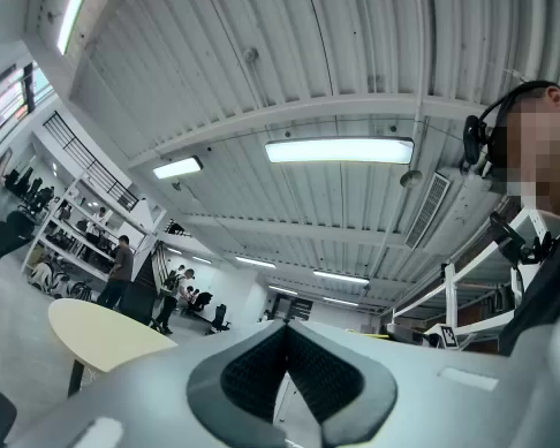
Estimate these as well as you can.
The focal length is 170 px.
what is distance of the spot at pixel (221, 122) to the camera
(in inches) Around 65.6 inches.
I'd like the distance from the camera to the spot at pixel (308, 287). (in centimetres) Roughly 517.2 centimetres from the viewpoint.
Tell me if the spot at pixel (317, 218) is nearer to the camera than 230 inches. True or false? true
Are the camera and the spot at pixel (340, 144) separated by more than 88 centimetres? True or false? true
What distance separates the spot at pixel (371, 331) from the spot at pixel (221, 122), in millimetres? It's about 6292 millimetres.
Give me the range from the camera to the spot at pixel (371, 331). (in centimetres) 446.9 centimetres or so.
